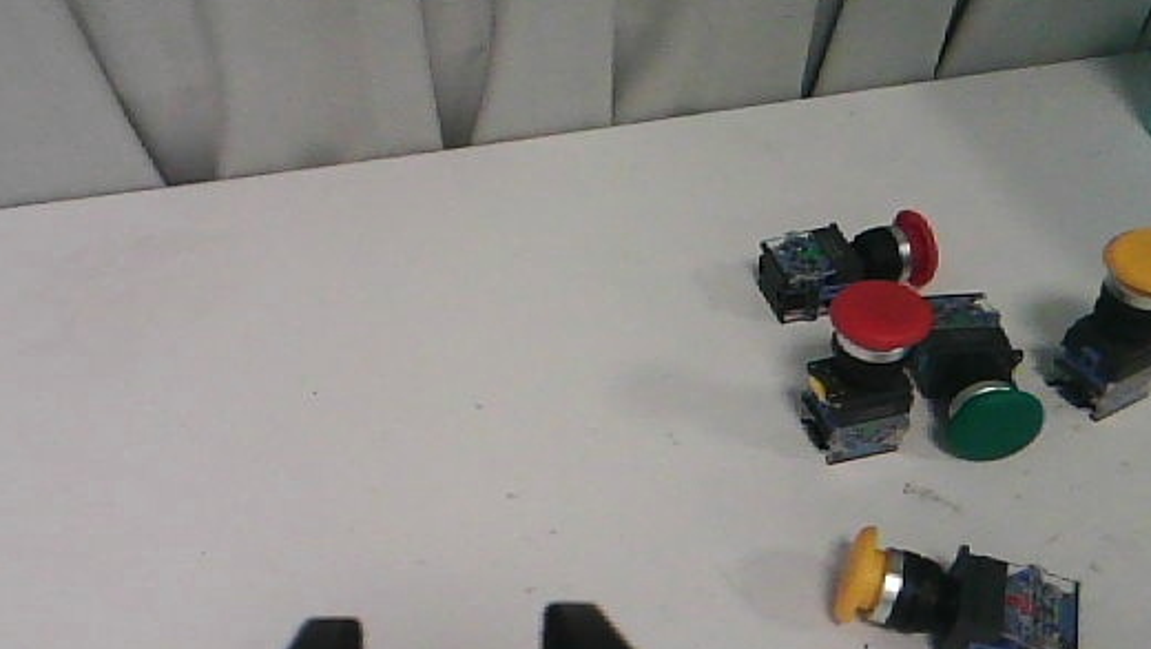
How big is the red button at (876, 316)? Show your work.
Physical span ≈ 3.8 cm
Edges: (831, 316), (932, 316)
Apparent span = 932 − 831 = 101 px
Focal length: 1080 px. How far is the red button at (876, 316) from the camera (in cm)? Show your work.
Depth = focal length × physical span ÷ apparent span = 1080 × 3.8 ÷ 101 = 40.6 cm
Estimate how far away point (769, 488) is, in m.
0.459
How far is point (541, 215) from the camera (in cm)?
59.2
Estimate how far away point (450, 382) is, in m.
0.513
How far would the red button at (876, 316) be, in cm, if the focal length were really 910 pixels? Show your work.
Depth = focal length × physical span ÷ apparent span = 910 × 3.8 ÷ 101 = 34.2 cm
